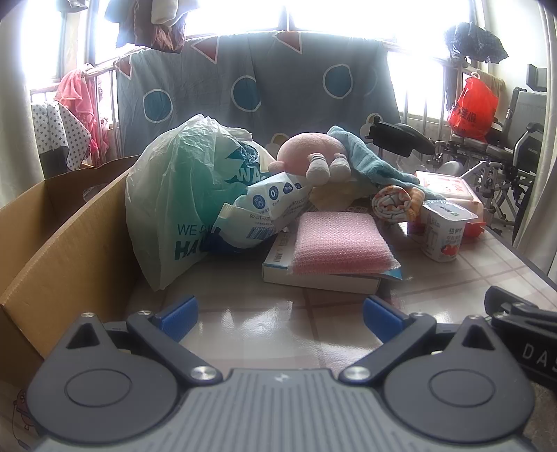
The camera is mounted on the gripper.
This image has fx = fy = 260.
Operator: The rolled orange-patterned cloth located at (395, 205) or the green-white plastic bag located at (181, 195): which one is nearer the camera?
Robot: green-white plastic bag
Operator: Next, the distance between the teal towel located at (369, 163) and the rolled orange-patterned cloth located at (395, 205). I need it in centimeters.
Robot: 6.1
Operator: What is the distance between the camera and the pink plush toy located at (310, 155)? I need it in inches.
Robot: 12.6
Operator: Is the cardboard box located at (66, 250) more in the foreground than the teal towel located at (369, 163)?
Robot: yes
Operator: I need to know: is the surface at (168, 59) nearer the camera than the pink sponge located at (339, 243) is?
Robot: no
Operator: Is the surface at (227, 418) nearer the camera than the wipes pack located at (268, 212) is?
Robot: yes
